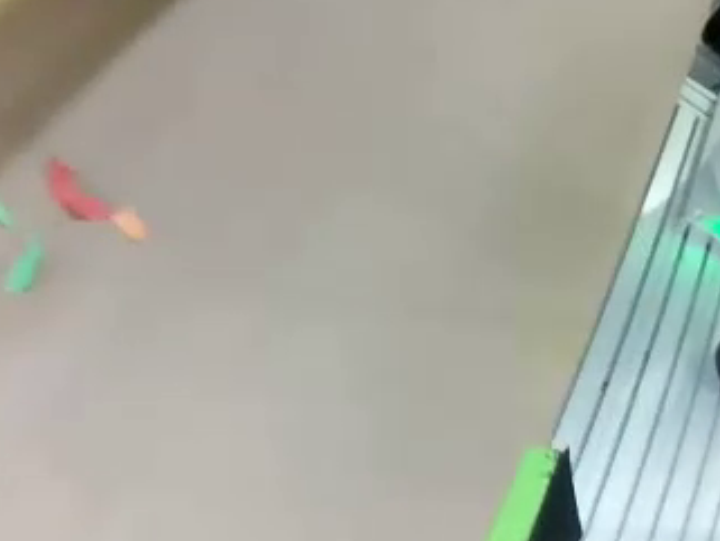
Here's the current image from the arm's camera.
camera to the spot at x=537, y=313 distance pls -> 57.0 cm
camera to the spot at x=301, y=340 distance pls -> 52.1 cm
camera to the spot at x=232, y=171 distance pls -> 54.4 cm
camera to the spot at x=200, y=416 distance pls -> 48.0 cm
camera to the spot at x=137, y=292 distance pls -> 49.7 cm
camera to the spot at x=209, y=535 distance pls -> 44.7 cm
